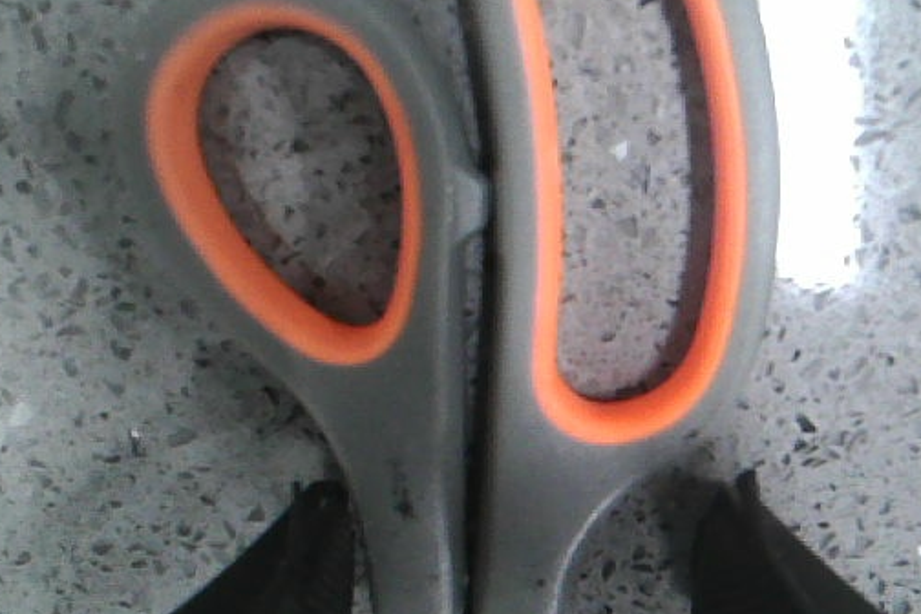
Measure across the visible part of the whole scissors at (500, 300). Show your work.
True span ≈ 6.5 cm
Opposite edges: (296, 396), (776, 171)
Span in the image = sqrt((776 - 296)^2 + (396 - 171)^2) = 530 px
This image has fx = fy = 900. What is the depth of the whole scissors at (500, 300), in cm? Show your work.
Depth = focal length * true span / span in the image = 900 * 6.5 / 530 = 11.0 cm
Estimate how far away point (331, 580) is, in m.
0.101
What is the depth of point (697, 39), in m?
0.105
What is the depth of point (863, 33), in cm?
11.1
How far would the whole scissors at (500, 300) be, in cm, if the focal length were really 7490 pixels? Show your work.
Depth = focal length * true span / span in the image = 7490 * 6.5 / 530 = 91.9 cm
